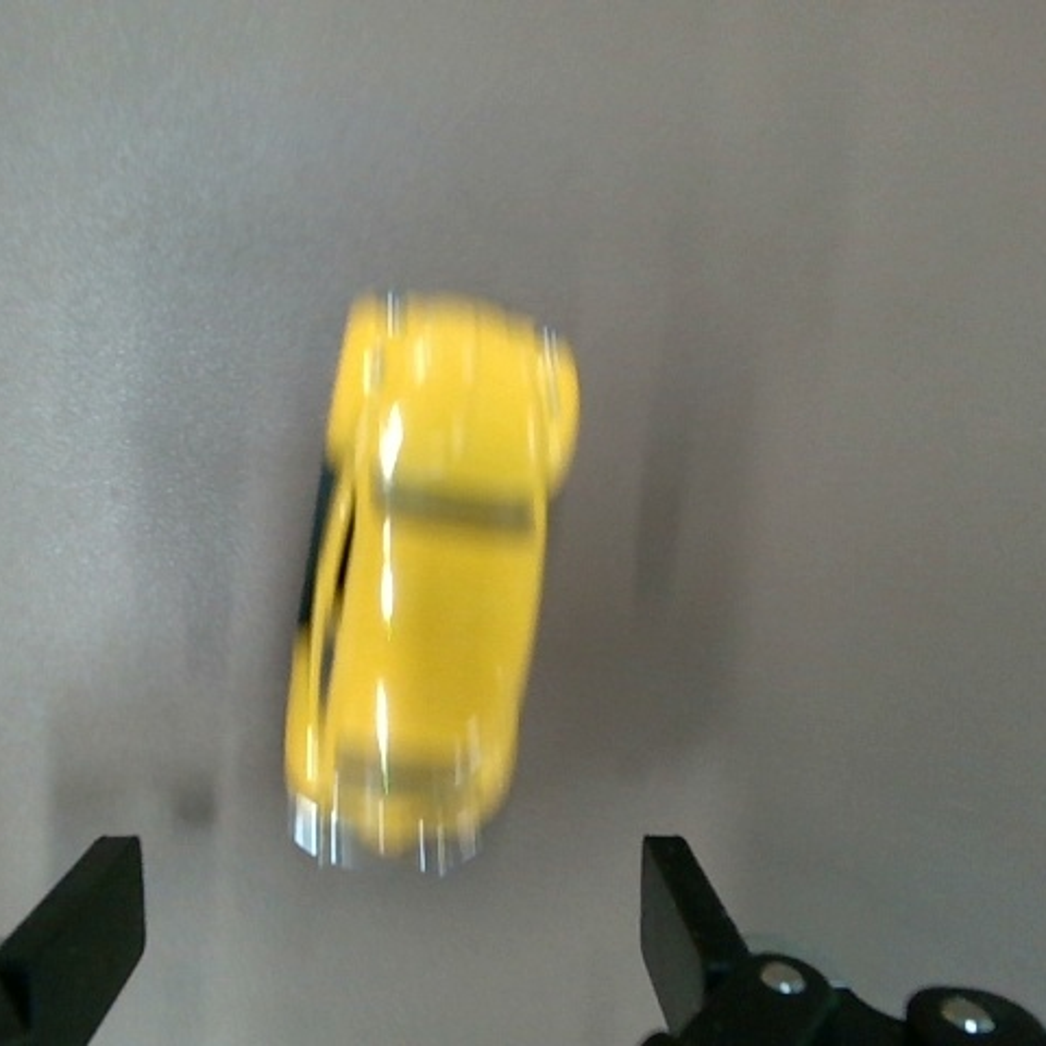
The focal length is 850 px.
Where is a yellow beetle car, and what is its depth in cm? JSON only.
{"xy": [456, 397], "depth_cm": 14.1}
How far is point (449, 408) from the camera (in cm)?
14.1
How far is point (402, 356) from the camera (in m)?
0.142
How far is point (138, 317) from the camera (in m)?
0.167
